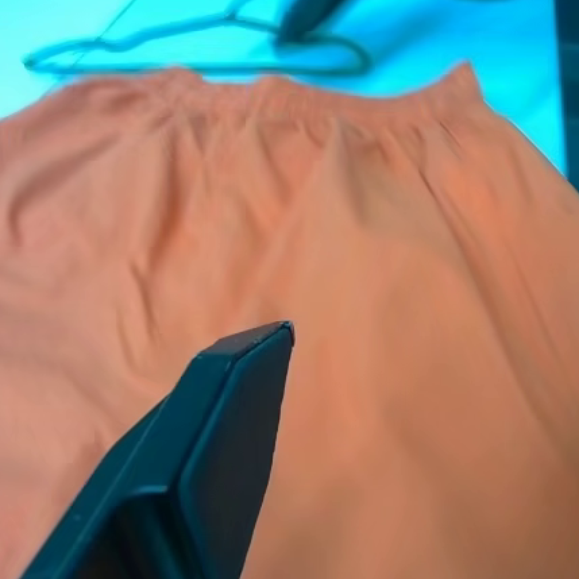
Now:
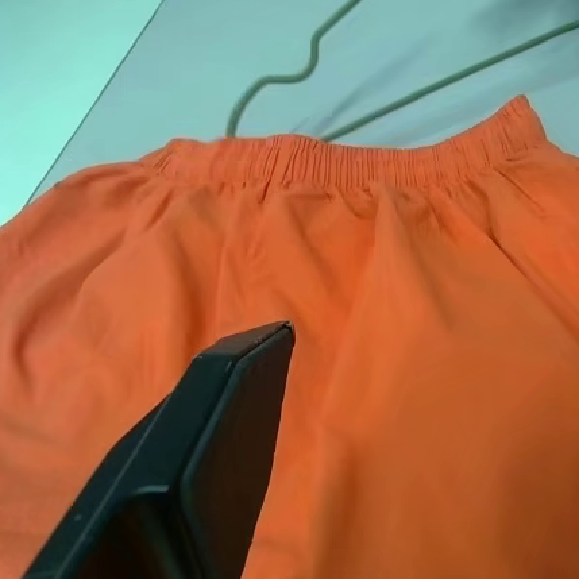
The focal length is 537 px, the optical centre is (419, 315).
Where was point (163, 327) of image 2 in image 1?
[138, 210]
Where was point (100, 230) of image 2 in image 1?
[97, 132]
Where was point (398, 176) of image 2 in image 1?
[356, 117]
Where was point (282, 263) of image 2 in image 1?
[246, 173]
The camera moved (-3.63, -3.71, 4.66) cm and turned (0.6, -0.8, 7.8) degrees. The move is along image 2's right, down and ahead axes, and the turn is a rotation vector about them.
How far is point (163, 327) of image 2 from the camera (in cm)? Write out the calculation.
Same point in image 1: (138, 210)
Lens distortion: small
Without the rotation = (138, 210) rotated by (-0.6, 0.8, -7.8) degrees = (137, 255)
Shift in y = 255 − 327 = -72 px
Pixels from centre = 255 − 315 = -60 px
Depth = (focal length × move down − pixels from centre × move ahead) / shift = (537 × (-3.71) − (-60) × 4.66) / (-72) = (-1992.27 − (-279.6)) / (-72) = -1712.67 / (-72) = 23.8 cm
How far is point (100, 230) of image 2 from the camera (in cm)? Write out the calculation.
Same point in image 1: (97, 132)
Lens distortion: small
Without the rotation = (97, 132) rotated by (-0.6, 0.8, -7.8) degrees = (87, 184)
Shift in y = 184 − 230 = -46 px
Pixels from centre = 184 − 315 = -131 px
Depth = (focal length × move down − pixels from centre × move ahead) / shift = (537 × (-3.71) − (-131) × 4.66) / (-46) = (-1992.27 − (-610.46)) / (-46) = -1381.81 / (-46) = 30.0 cm
